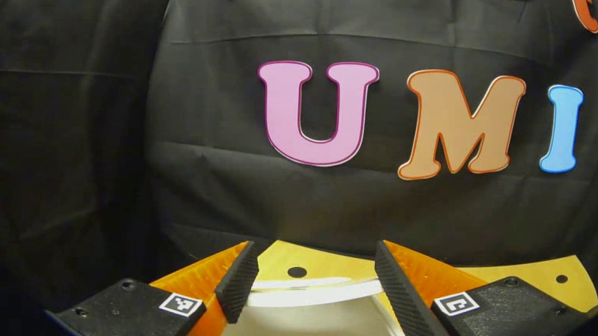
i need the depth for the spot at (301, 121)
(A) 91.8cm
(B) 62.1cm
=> (B)
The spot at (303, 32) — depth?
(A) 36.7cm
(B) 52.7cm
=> (B)
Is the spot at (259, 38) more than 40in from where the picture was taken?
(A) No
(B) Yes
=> (A)
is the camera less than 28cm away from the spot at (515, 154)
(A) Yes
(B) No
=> (B)
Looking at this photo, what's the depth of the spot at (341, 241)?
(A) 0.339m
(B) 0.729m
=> (B)
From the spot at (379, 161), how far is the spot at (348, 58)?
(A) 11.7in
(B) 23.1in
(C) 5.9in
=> (A)
